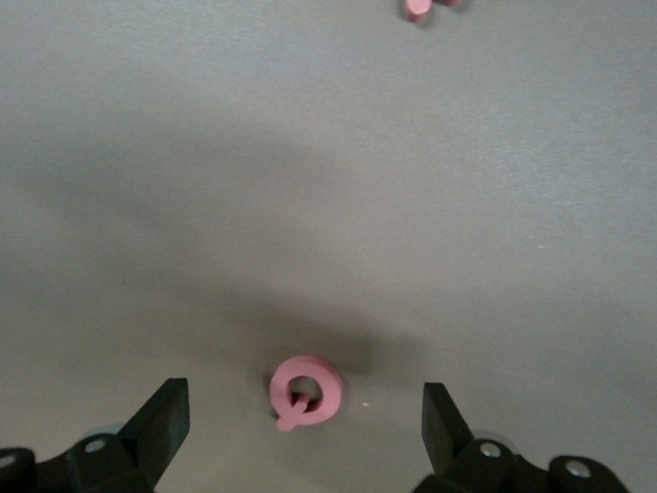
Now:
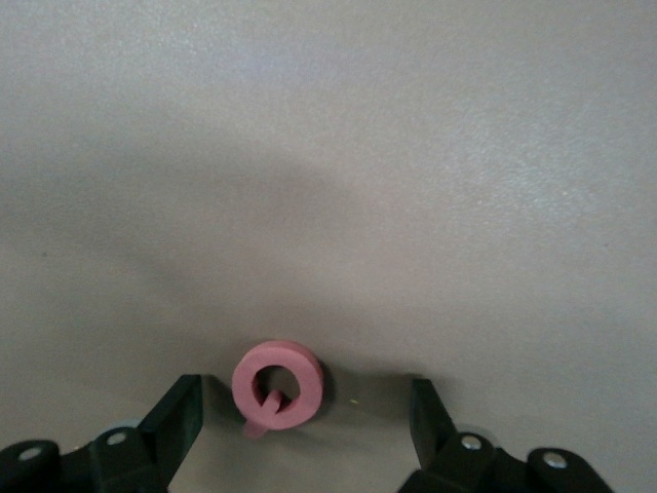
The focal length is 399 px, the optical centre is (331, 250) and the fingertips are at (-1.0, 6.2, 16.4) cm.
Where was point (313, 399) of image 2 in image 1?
[334, 401]
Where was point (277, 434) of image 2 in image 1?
[305, 428]
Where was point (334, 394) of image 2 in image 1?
[350, 397]
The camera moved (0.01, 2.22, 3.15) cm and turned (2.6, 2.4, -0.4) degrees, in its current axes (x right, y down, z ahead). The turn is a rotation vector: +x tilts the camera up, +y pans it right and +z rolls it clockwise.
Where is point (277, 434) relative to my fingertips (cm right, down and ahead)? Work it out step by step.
Same point in image 1: (305, 428)
Lens distortion: small
Without the rotation = (305, 428) rotated by (-2.6, -2.4, 0.4) degrees = (286, 451)
Shift in y = 451 − 434 = 17 px
Pixels from centre = 451 − 250 = 201 px
Depth = (focal length × move down − pixels from centre × move ahead) / shift = (399 × 2.22 − 201 × 3.15) / 17 = (885.78 − 633.15) / 17 = 252.63 / 17 = 14.9 cm
Right of the camera = (x − centre x) × depth / focal length = (277 − 331) × 14.9 / 399 = -2.0 cm
Down from the camera = (y − centre y) × depth / focal length = (434 − 250) × 14.9 / 399 = 6.9 cm
Offset = (right, down, depth) − fingertips = (-2.0, 6.9, 14.9) − (-1.0, 6.2, 16.4) = (-1.0, 0.7, -1.5) cm
Is that point where the fingertips would close? yes
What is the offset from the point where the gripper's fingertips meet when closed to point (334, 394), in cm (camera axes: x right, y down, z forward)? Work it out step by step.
Same point in image 1: (350, 397)
Lens distortion: small
Without the rotation = (350, 397) rotated by (-2.6, -2.4, 0.4) degrees = (332, 418)
Shift in y = 418 − 394 = 24 px
Pixels from centre = 418 − 250 = 168 px
Depth = (focal length × move down − pixels from centre × move ahead) / shift = (399 × 2.22 − 168 × 3.15) / 24 = (885.78 − 529.2) / 24 = 356.58 / 24 = 14.9 cm
Right of the camera = (x − centre x) × depth / focal length = (334 − 331) × 14.9 / 399 = 0.1 cm
Down from the camera = (y − centre y) × depth / focal length = (394 − 250) × 14.9 / 399 = 5.4 cm
Offset = (right, down, depth) − fingertips = (0.1, 5.4, 14.9) − (-1.0, 6.2, 16.4) = (1.1, -0.8, -1.5) cm
Is that point where the fingertips would close? yes
